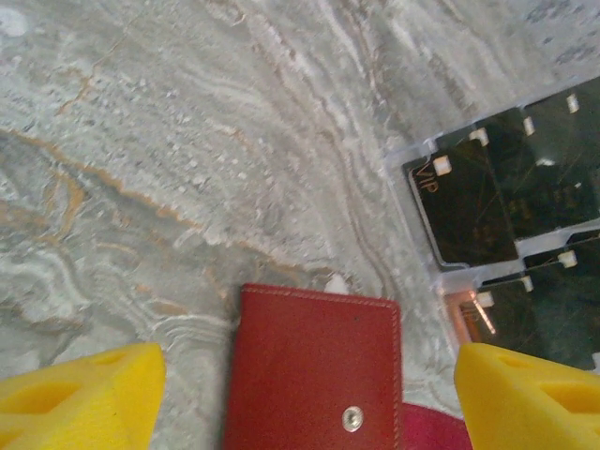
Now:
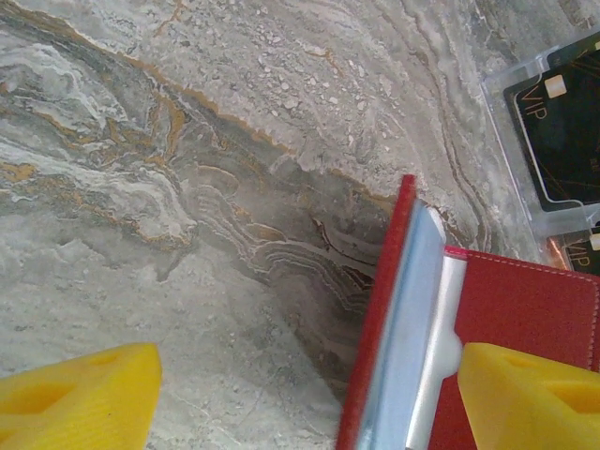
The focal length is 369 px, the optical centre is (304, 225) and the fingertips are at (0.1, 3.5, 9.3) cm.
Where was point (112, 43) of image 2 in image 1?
[6, 121]
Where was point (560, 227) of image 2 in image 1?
[453, 286]
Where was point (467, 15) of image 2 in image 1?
[369, 99]
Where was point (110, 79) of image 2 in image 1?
[1, 157]
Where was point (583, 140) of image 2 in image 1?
[467, 212]
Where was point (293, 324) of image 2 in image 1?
[194, 402]
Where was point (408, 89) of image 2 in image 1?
[315, 165]
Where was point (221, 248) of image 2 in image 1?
[117, 328]
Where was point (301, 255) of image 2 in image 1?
[204, 329]
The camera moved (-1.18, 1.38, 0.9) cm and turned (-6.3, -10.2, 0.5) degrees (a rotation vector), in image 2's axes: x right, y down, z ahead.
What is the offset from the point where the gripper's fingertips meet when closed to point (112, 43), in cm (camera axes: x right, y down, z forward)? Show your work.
In image 1: (6, 121)
Lens distortion: small
Without the rotation = (6, 121) rotated by (6.3, 10.2, -0.5) degrees = (93, 93)
Disparity in y = 93 - 43 = 50 px
Pixels from centre = 93 - 225 = -132 px
Depth = (focal length * move down - pixels from centre * move ahead) / disparity = (369 * 1.38 - (-132) * 0.9) / 50 = (509.22 - (-118.8)) / 50 = 628.02 / 50 = 12.6 cm
Right of the camera: about -6.7 cm
Down from the camera: about -6.3 cm
From the fingertips = (right, down, depth) - fingertips = (-6.7, -6.3, 12.6) - (0.1, 3.5, 9.3) = (-6.8, -9.8, 3.3) cm
Between the fingers? no
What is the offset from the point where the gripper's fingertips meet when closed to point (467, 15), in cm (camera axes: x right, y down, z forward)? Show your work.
In image 1: (369, 99)
Lens distortion: small, but there's too little parallax to triangulate reliably
Depth by eye: about 22.0 cm
Right of the camera: about 9.8 cm
Down from the camera: about -12.7 cm
From the fingertips = (right, down, depth) - fingertips = (9.8, -12.7, 22.0) - (0.1, 3.5, 9.3) = (9.7, -16.2, 12.7) cm
Between the fingers? no
